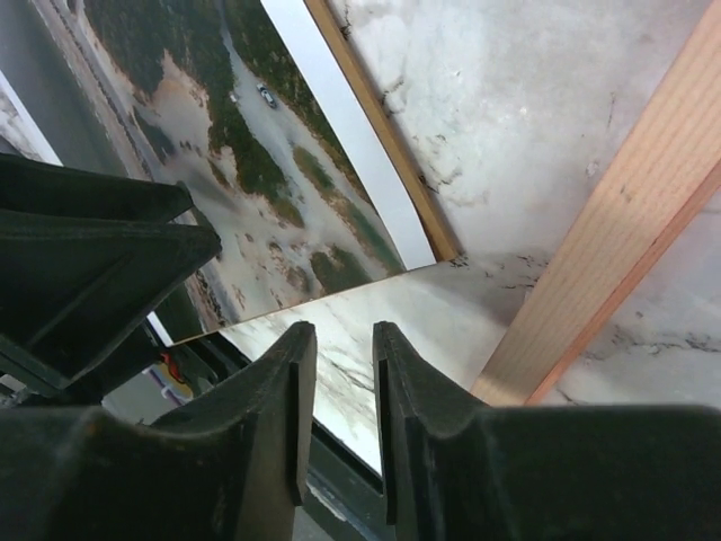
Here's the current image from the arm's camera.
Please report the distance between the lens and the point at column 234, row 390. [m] Depth: 0.087 m.
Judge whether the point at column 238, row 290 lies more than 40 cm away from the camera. no
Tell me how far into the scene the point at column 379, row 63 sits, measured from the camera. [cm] Roughly 13.3 cm.
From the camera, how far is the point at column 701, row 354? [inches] It's about 4.5 in away.
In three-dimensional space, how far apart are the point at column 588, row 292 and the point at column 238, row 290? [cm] I get 19.1 cm.
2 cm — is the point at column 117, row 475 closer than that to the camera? no
